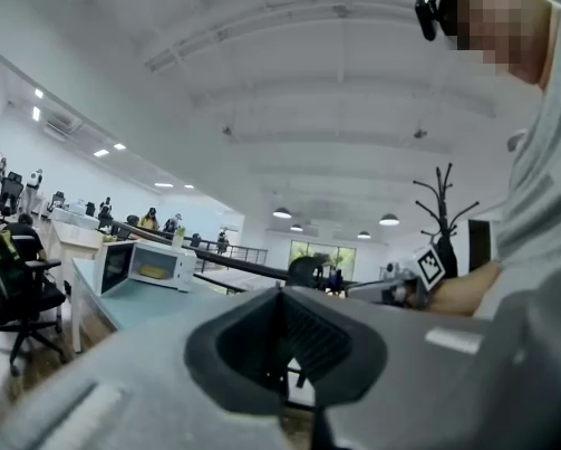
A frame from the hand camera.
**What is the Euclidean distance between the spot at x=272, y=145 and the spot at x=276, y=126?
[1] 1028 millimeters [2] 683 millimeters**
[2]

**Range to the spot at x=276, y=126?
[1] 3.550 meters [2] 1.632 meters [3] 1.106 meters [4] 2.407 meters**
[1]

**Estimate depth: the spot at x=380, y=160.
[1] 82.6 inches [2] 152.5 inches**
[2]

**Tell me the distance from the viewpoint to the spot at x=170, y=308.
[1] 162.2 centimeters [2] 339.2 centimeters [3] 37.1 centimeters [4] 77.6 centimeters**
[4]

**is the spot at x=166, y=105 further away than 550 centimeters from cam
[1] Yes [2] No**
[2]

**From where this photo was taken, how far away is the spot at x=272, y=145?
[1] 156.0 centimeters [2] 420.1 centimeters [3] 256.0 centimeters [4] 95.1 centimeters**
[2]

